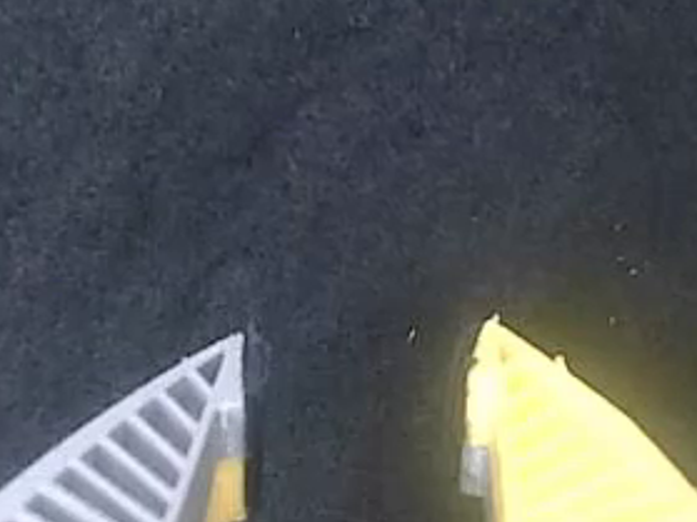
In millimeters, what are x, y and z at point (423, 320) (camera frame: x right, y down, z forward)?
(11, 8, 162)

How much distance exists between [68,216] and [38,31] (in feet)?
0.087

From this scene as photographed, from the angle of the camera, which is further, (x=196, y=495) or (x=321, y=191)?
(x=321, y=191)

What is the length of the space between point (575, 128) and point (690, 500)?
0.243ft

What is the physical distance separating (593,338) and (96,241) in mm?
72

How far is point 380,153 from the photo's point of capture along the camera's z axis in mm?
162

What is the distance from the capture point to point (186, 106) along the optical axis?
0.526 feet

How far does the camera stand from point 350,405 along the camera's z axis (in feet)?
0.524

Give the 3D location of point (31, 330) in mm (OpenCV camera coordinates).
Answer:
(-43, 9, 157)

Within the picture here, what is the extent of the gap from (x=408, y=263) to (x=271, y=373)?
25mm

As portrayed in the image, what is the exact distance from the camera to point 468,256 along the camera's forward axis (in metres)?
0.163

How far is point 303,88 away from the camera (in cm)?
16.2

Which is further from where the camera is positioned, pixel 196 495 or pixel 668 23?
pixel 668 23

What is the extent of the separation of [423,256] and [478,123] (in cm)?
2.1

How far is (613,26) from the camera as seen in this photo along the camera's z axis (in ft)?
0.547

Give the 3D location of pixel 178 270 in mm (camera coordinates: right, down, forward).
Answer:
(-24, 1, 159)

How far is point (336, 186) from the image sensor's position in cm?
16.1

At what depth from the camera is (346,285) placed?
16.1 cm

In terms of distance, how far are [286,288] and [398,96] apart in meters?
0.032

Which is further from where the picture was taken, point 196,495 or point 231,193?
point 231,193

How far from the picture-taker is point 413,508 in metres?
0.160
